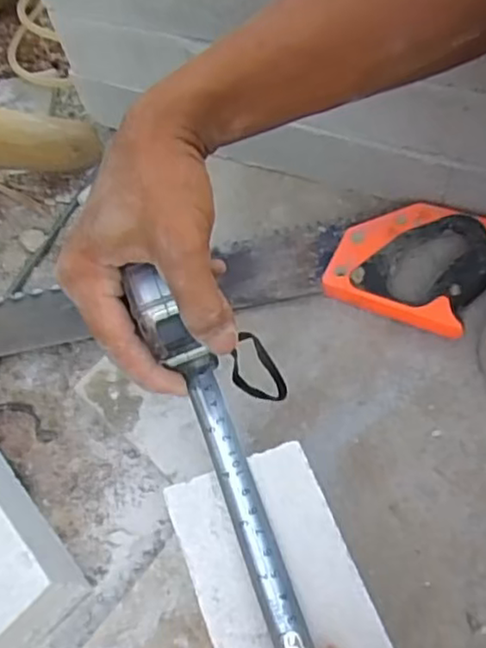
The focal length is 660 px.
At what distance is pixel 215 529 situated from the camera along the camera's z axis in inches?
12.86

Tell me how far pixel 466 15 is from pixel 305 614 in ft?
0.957

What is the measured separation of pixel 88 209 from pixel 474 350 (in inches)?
14.38

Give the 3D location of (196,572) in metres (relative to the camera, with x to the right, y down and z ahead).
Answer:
(-0.023, 0.117, 0.319)

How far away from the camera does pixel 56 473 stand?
0.571 m

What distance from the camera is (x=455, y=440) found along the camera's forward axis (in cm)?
52.9

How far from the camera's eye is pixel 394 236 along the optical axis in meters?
0.582

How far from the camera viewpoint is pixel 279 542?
1.046 feet

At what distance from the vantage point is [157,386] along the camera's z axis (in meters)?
0.346

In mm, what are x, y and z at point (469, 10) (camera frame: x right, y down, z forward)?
(109, -153, 317)

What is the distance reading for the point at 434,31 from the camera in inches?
12.62

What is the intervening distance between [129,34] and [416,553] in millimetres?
479

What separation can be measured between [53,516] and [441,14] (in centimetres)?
46.9

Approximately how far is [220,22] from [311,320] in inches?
10.09

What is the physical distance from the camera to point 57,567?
482 millimetres

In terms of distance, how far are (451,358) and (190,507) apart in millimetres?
306

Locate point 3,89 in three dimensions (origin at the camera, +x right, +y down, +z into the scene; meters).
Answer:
(-0.293, -0.288, 0.779)

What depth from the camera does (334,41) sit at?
0.312 metres
